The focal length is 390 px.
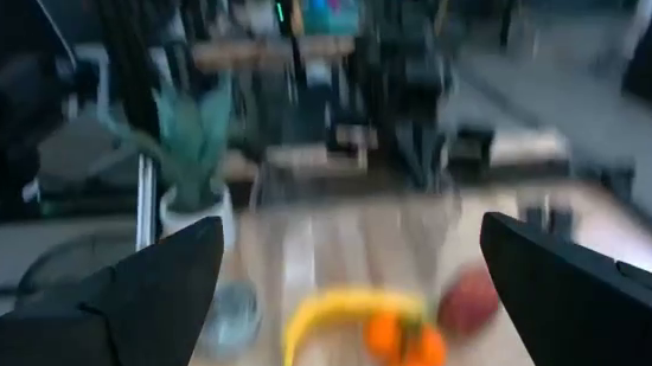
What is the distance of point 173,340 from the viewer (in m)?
0.079

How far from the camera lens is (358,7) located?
5.210 feet

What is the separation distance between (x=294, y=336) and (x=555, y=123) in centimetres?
280.5

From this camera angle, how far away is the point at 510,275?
0.311 feet

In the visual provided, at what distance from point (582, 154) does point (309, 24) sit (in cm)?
116.9

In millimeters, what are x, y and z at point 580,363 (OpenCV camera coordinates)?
(49, 35, 74)

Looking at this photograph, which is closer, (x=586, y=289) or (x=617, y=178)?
(x=586, y=289)

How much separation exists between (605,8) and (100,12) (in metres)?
5.225

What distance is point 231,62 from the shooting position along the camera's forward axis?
147.9 centimetres

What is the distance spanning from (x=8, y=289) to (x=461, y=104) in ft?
9.534

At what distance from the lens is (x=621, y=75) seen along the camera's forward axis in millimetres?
3302

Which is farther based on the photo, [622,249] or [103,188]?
[103,188]

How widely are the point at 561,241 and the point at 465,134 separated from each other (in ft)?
1.230

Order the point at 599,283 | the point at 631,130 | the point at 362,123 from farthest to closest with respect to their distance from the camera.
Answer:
the point at 631,130
the point at 362,123
the point at 599,283

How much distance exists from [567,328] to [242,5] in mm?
1829

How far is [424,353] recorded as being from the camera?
1.250ft

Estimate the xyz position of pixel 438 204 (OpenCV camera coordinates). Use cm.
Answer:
(18.1, 3.4, 62.6)

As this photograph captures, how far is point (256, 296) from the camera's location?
447mm

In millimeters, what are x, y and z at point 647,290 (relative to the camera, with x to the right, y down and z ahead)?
(53, 18, 64)

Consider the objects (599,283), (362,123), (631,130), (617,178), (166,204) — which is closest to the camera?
(599,283)

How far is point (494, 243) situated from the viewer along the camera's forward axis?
0.101 m

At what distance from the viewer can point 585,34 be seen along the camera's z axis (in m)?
4.056

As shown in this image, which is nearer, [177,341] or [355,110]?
[177,341]
